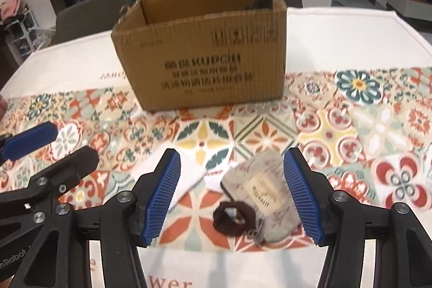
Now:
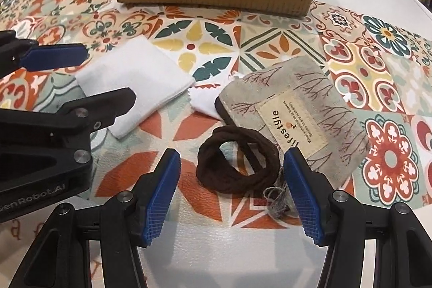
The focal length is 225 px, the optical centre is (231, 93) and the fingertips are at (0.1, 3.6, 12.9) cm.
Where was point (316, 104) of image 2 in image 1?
[278, 179]
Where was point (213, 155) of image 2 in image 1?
[221, 214]
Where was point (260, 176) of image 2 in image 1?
[248, 223]
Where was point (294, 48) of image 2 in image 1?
[272, 131]
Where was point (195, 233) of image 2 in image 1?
[214, 257]
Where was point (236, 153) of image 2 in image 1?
[235, 211]
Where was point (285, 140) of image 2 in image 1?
[261, 203]
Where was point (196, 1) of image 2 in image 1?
[200, 103]
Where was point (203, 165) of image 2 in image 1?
[216, 220]
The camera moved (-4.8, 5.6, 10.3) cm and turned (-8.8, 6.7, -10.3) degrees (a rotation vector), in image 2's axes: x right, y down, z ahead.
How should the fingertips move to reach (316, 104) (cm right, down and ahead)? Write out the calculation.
Same point in image 1: (278, 179)
Lens distortion: small
Corrected for the turn = (278, 179) rotated by (8.8, -6.7, 10.3) degrees = (238, 145)
Parallax in x = 238 - 316 = -78 px
Pixels from centre = 238 - 231 = 7 px
Depth = (focal length · move right - pixels from centre · move ahead) / parallax = (225 · (-4.8) - 7 · 10.3) / (-78) = (-1080 - 72.1) / (-78) = -1152.1 / (-78) = 14.8 cm
Right of the camera ≈ 5.8 cm
Down from the camera ≈ 0.8 cm
Offset = (right, down, depth) - fingertips = (5.8, 0.8, 14.8) - (0.1, 3.6, 12.9) = (5.7, -2.8, 1.9) cm
Would closing now pinch that exact spot? no
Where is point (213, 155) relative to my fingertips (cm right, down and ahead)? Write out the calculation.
Same point in image 1: (221, 214)
Lens distortion: too large to triangulate
Depth ≈ 13.0 cm
Right of the camera = (x - centre x) · depth / focal length = (213 - 231) · 13.0 / 225 = -1.0 cm
Down from the camera = (y - centre y) · depth / focal length = (155 - 93) · 13.0 / 225 = 3.6 cm
Offset = (right, down, depth) - fingertips = (-1.0, 3.6, 13.0) - (0.1, 3.6, 12.9) = (-1.1, 0.0, 0.1) cm
Would closing now pinch that exact spot? yes
